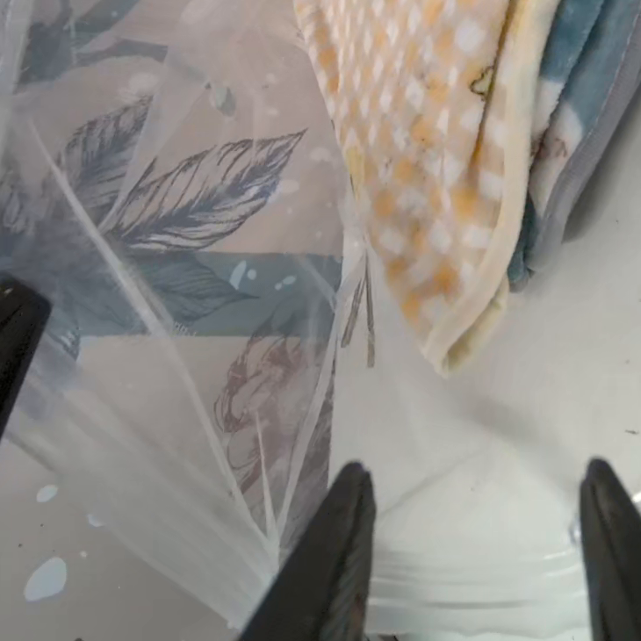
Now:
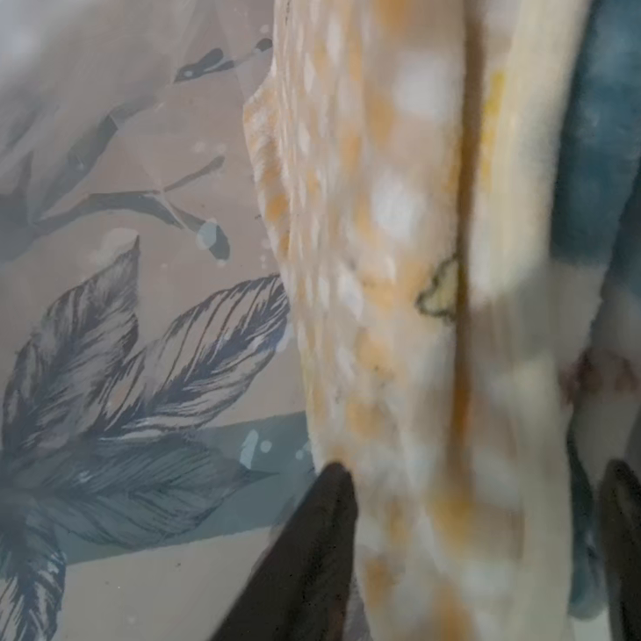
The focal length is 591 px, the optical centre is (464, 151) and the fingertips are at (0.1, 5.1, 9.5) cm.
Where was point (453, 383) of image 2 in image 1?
[477, 133]
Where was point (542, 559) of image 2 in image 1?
[504, 233]
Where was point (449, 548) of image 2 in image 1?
[460, 218]
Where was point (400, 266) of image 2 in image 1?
[463, 69]
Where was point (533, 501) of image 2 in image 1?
[507, 199]
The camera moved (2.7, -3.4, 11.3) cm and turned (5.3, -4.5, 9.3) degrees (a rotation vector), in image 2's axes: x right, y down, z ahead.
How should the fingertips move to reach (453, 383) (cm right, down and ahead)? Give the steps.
In image 1: (477, 133)
Lens distortion: small, but non-square pixels can throw off triangulation
Depth by eye ~ 11.7 cm
Right of the camera ~ -0.2 cm
Down from the camera ~ 4.3 cm
From the fingertips = (right, down, depth) - fingertips = (-0.2, 4.3, 11.7) - (0.1, 5.1, 9.5) = (-0.3, -0.8, 2.2) cm
Is that point where the fingertips would close? no
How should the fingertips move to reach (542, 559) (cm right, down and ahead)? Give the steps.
In image 1: (504, 233)
Lens distortion: small
Corrected for the turn = (504, 233) rotated by (-5.3, 4.5, -9.3) degrees = (570, 279)
Disparity in y = 279 - 559 = -280 px
Pixels from centre = 279 - 151 = 128 px
Depth = (focal length * move down - pixels from centre * move ahead) / disparity = (591 * (-3.4) - 128 * 11.3) / (-280) = (-2009.4 - 1446.4) / (-280) = -3455.8 / (-280) = 12.3 cm
Right of the camera ~ 1.6 cm
Down from the camera ~ 7.9 cm
From the fingertips = (right, down, depth) - fingertips = (1.6, 7.9, 12.3) - (0.1, 5.1, 9.5) = (1.5, 2.8, 2.8) cm
Is that point where the fingertips would close? no
